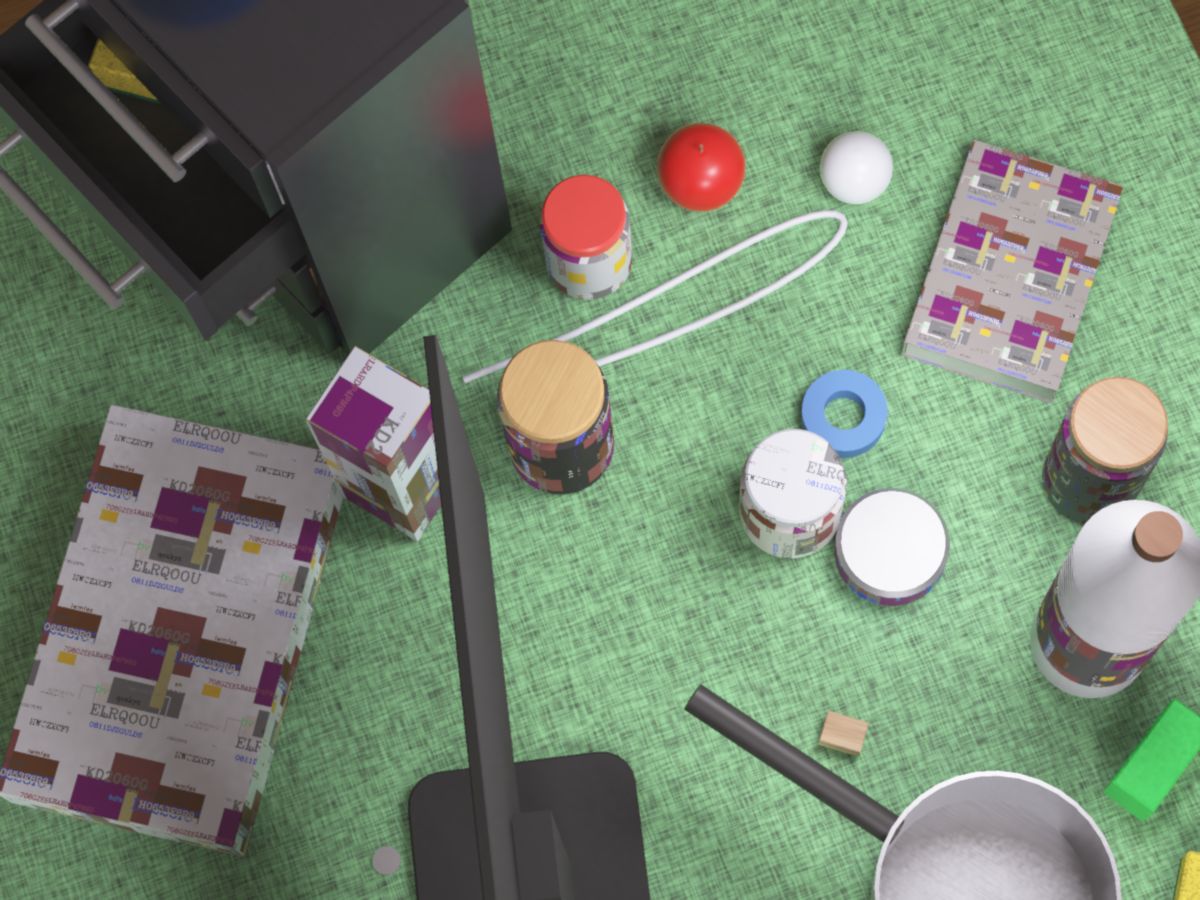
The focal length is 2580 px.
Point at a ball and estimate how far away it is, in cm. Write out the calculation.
Location: (856, 167)
Edges: (820, 167), (892, 167)
Size in the image = 892 - 820 = 72 px
Real size ~ 5.6 cm
Distance = focal length * real size / size in the image = 2580 * 5.6 / 72 = 200.7 cm
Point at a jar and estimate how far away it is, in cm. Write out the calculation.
Location: (586, 237)
Edges: (542, 240), (630, 233)
Size in the image = sqrt((630 - 542)**2 + (240 - 233)**2) = 88 px
Real size ~ 6.8 cm
Distance = focal length * real size / size in the image = 2580 * 6.8 / 88 = 199.4 cm
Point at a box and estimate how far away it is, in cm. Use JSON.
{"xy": [379, 442], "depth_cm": 178.6}
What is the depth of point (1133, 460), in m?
1.816
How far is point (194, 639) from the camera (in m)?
1.904
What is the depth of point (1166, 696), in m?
1.917
